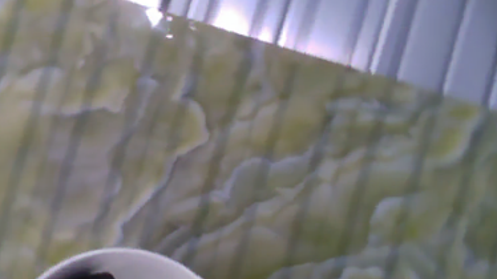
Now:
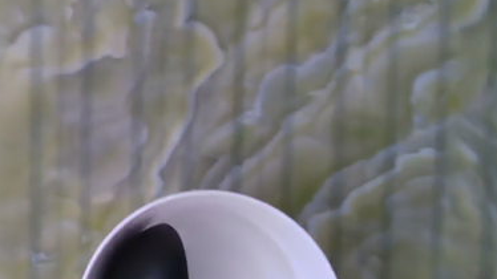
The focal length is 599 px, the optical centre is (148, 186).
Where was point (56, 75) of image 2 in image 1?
[53, 113]
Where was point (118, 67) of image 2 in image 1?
[111, 121]
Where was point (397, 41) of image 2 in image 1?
[371, 164]
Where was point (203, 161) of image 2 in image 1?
[165, 225]
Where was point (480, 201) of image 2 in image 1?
out of view
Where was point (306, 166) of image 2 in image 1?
[259, 255]
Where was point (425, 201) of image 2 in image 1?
out of view
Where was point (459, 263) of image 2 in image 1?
out of view
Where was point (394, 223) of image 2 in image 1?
out of view
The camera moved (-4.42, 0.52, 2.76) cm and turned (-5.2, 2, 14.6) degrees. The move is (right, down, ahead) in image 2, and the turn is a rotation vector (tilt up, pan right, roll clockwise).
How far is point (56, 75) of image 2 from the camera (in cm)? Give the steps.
Match in image 1: (53, 113)
Lens distortion: small
With the camera's turn undone = (53, 113) rotated by (5.2, -2, -14.6) degrees = (8, 87)
Parallax in x = 8 - 56 = -48 px
Pixels from centre = 8 - 148 = -140 px
Depth = (focal length * move right - pixels from centre * move ahead) / parallax = (599 * (-4.42) - (-140) * 2.76) / (-48) = (-2647.58 - (-386.4)) / (-48) = -2261.18 / (-48) = 47.1 cm
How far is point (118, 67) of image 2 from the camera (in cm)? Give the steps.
Match in image 1: (111, 121)
Lens distortion: small
With the camera's turn undone = (111, 121) rotated by (5.2, -2, -14.6) degrees = (67, 80)
Parallax in x = 67 - 118 = -51 px
Pixels from centre = 67 - 148 = -81 px
Depth = (focal length * move right - pixels from centre * move ahead) / parallax = (599 * (-4.42) - (-81) * 2.76) / (-51) = (-2647.58 - (-223.56)) / (-51) = -2424.02 / (-51) = 47.5 cm
